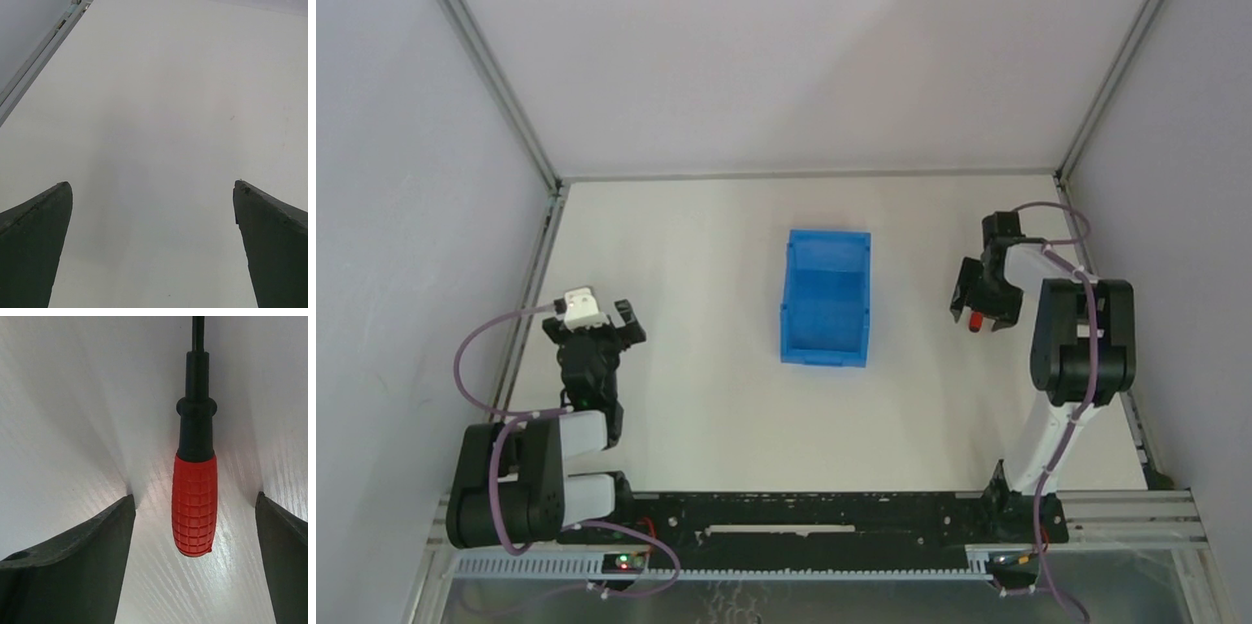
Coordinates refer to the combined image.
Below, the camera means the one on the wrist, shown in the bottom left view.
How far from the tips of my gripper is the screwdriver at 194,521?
2.4 centimetres
